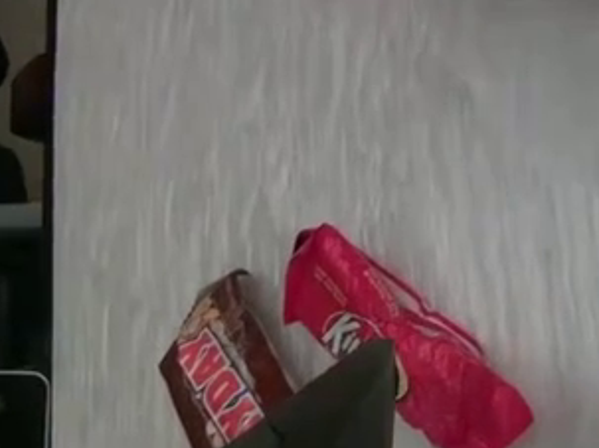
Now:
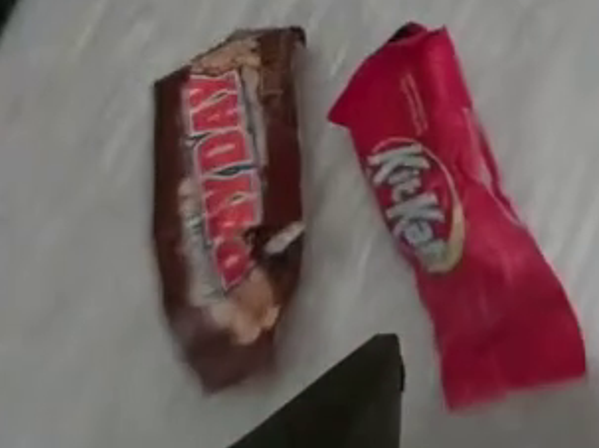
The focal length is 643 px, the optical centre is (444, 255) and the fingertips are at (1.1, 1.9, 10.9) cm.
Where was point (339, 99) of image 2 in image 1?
[284, 304]
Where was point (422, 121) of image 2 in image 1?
[340, 296]
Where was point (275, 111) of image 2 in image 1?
[244, 341]
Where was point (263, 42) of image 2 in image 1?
[216, 295]
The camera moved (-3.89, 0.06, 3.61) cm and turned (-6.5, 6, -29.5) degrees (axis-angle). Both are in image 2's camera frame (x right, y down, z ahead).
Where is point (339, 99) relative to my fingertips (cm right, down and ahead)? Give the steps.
Match in image 1: (284, 304)
Lens distortion: small
Corrected for the turn = (284, 304) rotated by (6.5, -6, 29.5) degrees = (227, 129)
Parallax in x = 227 - 339 = -112 px
Pixels from centre = 227 - 444 = -217 px
Depth = (focal length * move right - pixels from centre * move ahead) / parallax = (643 * (-3.89) - (-217) * 3.61) / (-112) = (-2501.27 - (-783.37)) / (-112) = -1717.9 / (-112) = 15.3 cm
Right of the camera = (x - centre x) * depth / focal length = (339 - 444) * 15.3 / 643 = -2.5 cm
Down from the camera = (y - centre y) * depth / focal length = (99 - 255) * 15.3 / 643 = -3.7 cm
Offset = (right, down, depth) - fingertips = (-2.5, -3.7, 15.3) - (1.1, 1.9, 10.9) = (-3.6, -5.6, 4.4) cm
Would closing now pinch that exact spot? no
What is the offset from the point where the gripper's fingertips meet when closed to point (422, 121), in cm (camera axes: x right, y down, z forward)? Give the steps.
Match in image 1: (340, 296)
Lens distortion: small
Corrected for the turn = (340, 296) rotated by (6.5, -6, 29.5) degrees = (283, 151)
Parallax in x = 283 - 422 = -139 px
Pixels from centre = 283 - 444 = -161 px
Depth = (focal length * move right - pixels from centre * move ahead) / parallax = (643 * (-3.89) - (-161) * 3.61) / (-139) = (-2501.27 - (-581.21)) / (-139) = -1920.06 / (-139) = 13.8 cm
Right of the camera = (x - centre x) * depth / focal length = (422 - 444) * 13.8 / 643 = -0.5 cm
Down from the camera = (y - centre y) * depth / focal length = (121 - 255) * 13.8 / 643 = -2.9 cm
Offset = (right, down, depth) - fingertips = (-0.5, -2.9, 13.8) - (1.1, 1.9, 10.9) = (-1.6, -4.8, 2.9) cm
Would closing now pinch that exact spot? no
